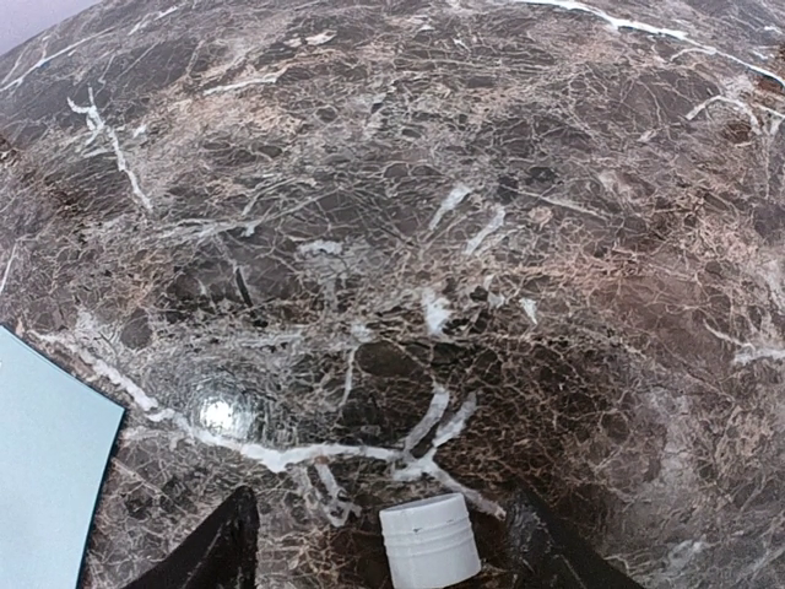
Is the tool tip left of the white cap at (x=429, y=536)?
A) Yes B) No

A)

